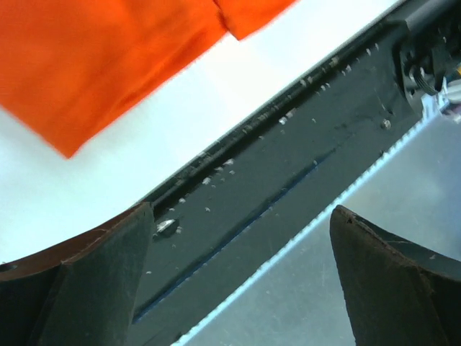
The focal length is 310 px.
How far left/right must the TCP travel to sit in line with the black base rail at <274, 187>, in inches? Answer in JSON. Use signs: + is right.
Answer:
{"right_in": 1.2}
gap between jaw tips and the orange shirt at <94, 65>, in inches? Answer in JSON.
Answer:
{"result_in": 4.2}
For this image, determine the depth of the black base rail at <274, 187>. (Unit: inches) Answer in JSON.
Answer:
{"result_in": 10.8}
